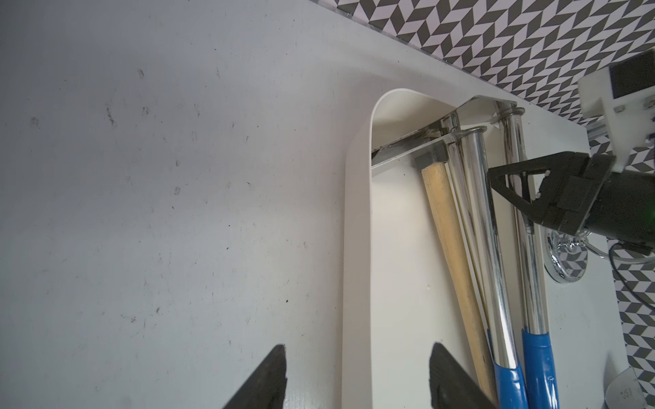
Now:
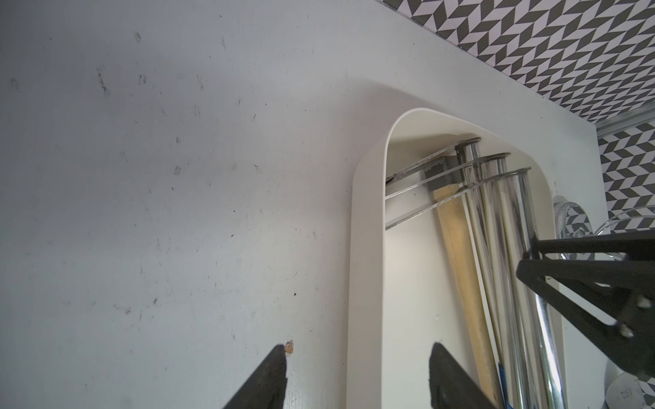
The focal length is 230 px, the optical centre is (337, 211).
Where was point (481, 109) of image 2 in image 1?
hidden
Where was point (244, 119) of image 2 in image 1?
[238, 140]
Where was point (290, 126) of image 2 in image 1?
[280, 145]
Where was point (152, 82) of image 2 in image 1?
[154, 112]
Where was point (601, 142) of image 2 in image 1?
[593, 143]
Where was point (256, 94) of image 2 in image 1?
[248, 117]
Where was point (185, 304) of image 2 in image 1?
[185, 312]
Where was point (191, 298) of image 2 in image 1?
[190, 307]
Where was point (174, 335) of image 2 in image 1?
[175, 341]
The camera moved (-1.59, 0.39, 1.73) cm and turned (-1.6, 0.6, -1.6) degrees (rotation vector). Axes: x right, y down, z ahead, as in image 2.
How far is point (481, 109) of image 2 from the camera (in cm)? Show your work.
Match in image 1: hidden, so can't triangulate
Estimated depth ≈ 40.8 cm
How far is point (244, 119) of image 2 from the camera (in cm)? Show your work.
Match in image 1: (238, 140)
Lens distortion: small
With the camera's turn undone = (238, 140) rotated by (1.6, -0.6, 1.6) degrees = (236, 130)
Shift in y = 130 - 119 = 11 px
Pixels from centre = 130 - 211 = -81 px
Depth = (focal length * move down - pixels from centre * move ahead) / shift = (230 * 0.39 - (-81) * 1.73) / 11 = (89.7 - (-140.13)) / 11 = 229.83 / 11 = 20.9 cm
